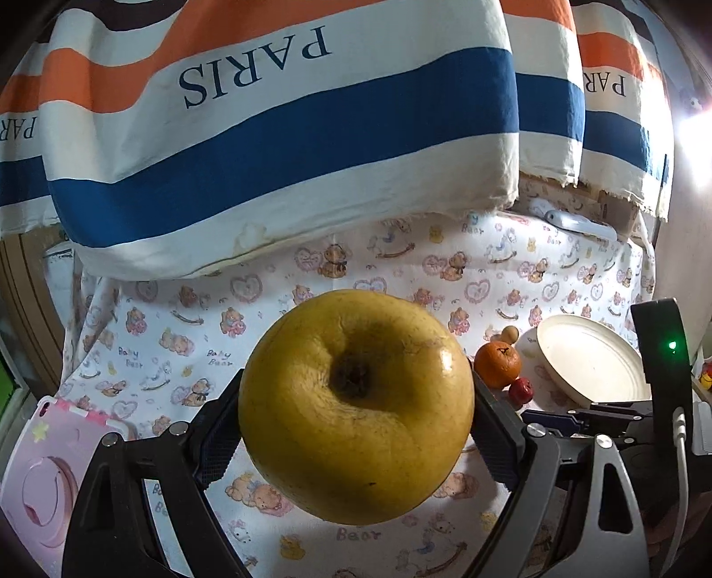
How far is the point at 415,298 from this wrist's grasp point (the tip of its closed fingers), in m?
0.188

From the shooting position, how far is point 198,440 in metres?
0.062

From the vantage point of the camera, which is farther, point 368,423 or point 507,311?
point 507,311

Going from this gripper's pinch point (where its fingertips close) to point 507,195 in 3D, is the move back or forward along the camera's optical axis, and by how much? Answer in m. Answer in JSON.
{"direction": "forward", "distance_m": 0.019}

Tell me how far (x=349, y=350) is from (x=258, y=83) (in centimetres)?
20.5

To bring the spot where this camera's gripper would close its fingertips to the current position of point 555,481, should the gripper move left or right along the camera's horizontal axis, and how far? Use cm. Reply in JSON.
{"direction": "right", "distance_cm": 5.1}

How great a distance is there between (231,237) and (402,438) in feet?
0.602

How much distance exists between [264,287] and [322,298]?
0.680 ft

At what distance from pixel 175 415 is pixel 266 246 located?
179mm

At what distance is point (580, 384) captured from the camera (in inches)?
8.65

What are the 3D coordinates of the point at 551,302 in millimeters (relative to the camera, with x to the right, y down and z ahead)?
(290, 9, 327)

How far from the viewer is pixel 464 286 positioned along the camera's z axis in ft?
0.988

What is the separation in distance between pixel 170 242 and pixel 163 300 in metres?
0.120

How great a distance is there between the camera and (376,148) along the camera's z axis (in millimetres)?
173

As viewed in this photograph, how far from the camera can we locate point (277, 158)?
0.573 ft

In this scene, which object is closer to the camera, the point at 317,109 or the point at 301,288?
the point at 317,109

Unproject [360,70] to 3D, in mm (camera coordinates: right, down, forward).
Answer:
(4, -164, 148)

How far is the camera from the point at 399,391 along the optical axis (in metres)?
0.068

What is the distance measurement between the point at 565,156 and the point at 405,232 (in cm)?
19.0

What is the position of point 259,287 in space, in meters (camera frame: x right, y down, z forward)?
(-0.101, -0.009, 0.276)

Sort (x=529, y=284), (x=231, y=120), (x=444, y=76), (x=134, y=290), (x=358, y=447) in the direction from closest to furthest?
(x=358, y=447) → (x=444, y=76) → (x=231, y=120) → (x=134, y=290) → (x=529, y=284)

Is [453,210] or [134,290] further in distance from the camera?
[134,290]

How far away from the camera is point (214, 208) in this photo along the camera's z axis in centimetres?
18.2

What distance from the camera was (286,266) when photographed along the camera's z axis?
27.1 cm

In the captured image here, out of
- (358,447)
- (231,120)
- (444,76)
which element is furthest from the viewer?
(231,120)

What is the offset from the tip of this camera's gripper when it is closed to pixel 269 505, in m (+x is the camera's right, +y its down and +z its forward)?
(-0.057, 0.106, 0.007)

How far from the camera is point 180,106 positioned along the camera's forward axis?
0.139 m
